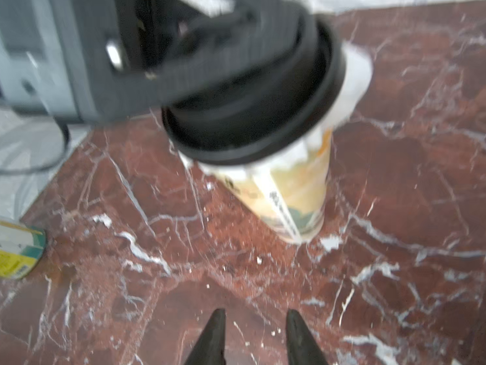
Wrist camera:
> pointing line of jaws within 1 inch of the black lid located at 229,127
no
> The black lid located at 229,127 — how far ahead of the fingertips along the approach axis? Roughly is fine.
The black lid located at 229,127 is 3 centimetres ahead.
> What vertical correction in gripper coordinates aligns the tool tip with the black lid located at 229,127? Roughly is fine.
It's 7 centimetres up.
